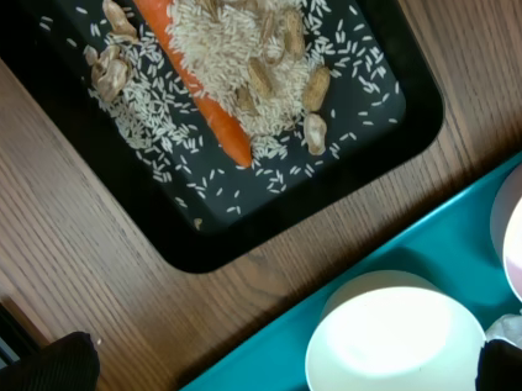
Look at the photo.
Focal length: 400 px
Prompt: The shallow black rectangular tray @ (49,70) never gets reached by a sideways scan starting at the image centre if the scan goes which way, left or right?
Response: right

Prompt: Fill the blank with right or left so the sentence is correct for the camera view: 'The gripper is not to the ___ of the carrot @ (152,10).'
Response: left

